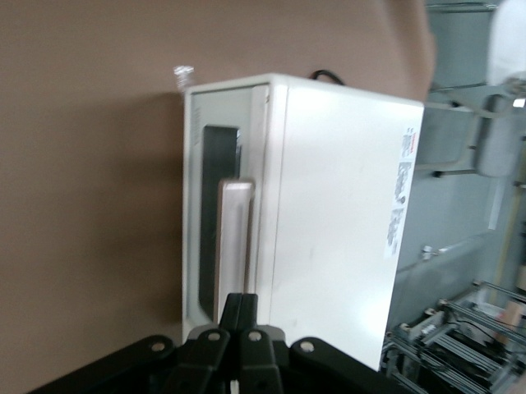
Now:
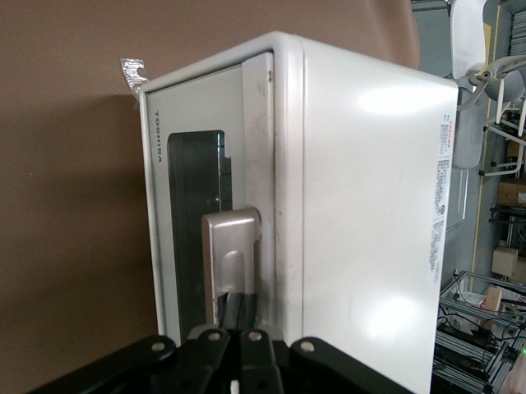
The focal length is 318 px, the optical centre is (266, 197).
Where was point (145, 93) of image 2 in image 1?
[190, 93]
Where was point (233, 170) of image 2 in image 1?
[242, 154]
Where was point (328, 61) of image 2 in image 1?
[305, 91]
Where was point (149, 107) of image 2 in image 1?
[192, 104]
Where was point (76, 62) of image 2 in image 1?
[143, 68]
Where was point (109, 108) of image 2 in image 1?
[163, 102]
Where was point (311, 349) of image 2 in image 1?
on the gripper
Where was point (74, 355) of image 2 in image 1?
[123, 278]
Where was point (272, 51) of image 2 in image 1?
[269, 84]
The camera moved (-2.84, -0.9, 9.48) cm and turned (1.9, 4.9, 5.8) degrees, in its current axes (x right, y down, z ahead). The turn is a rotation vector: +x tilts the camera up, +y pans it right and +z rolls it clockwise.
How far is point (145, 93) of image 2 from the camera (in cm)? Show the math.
Same point in image 1: (190, 93)
Lens distortion: small
Without the rotation = (190, 93) rotated by (-1.9, -4.9, -5.8) degrees = (152, 112)
Shift in y = 112 − 93 = 19 px
Pixels from centre = 112 − 197 = -85 px
Depth = (focal length × move down − pixels from centre × move ahead) ÷ shift = (318 × (-0.9) − (-85) × 9.48) ÷ 19 = (-286.2 − (-805.8)) ÷ 19 = 519.6 ÷ 19 = 27.3 cm
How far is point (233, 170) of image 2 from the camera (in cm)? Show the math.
Same point in image 1: (242, 154)
Lens distortion: small
Without the rotation = (242, 154) rotated by (-1.9, -4.9, -5.8) degrees = (211, 168)
Shift in x = 211 − 233 = -22 px
Pixels from centre = 211 − 266 = -55 px
Depth = (focal length × move right − pixels from centre × move ahead) ÷ shift = (318 × (-2.84) − (-55) × 9.48) ÷ (-22) = (-903.12 − (-521.4)) ÷ (-22) = -381.72 ÷ (-22) = 17.4 cm
